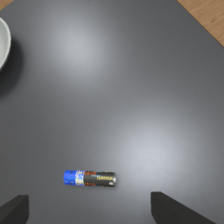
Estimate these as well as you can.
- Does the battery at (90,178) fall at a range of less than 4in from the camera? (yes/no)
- No.
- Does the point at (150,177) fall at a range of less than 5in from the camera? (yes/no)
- No.
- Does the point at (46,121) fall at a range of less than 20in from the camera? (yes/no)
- Yes.
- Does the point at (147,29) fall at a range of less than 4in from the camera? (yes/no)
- No.
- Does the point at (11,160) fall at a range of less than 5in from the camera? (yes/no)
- No.
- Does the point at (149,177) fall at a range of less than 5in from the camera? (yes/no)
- No.
